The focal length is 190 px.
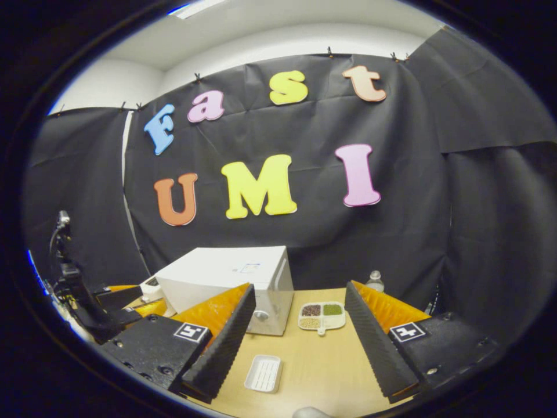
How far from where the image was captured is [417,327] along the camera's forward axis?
5.3 cm

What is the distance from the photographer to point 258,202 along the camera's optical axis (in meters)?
0.874

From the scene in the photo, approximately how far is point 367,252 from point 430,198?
426mm

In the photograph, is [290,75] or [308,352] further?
[290,75]

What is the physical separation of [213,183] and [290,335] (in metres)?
0.822

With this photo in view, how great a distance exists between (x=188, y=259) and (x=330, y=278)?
2.146 feet

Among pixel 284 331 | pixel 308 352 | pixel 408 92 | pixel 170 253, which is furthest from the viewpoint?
pixel 170 253

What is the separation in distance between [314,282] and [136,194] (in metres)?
1.232

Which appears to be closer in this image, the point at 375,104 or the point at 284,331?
the point at 284,331

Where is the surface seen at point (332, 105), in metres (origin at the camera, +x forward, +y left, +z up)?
(0.717, -0.236, 0.548)

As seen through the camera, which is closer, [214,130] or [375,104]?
[375,104]

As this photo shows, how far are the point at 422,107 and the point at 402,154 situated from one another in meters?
0.351

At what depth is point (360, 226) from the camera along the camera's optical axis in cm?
75.8

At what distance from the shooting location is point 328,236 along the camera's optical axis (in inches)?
31.34

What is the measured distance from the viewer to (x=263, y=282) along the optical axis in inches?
17.55

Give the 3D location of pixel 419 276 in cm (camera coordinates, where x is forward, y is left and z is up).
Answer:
(70.5, -73.4, -40.4)

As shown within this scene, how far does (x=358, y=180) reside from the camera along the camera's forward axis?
0.739 meters

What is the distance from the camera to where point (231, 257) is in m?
0.648

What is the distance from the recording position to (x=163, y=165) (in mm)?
912

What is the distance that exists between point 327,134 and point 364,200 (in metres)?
0.371

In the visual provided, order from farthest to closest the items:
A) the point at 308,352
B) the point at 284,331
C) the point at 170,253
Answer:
the point at 170,253
the point at 284,331
the point at 308,352

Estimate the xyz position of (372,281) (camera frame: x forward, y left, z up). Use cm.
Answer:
(46.7, -27.7, -24.9)

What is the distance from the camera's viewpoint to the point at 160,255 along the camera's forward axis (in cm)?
98.3
